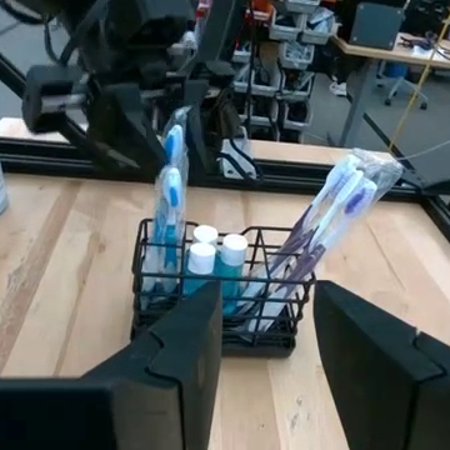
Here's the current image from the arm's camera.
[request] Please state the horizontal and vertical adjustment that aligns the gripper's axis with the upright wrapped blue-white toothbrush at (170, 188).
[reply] You'd move 5.4cm left and 2.2cm down.
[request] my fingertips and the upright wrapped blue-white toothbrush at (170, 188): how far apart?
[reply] My estimate: 20.1cm.
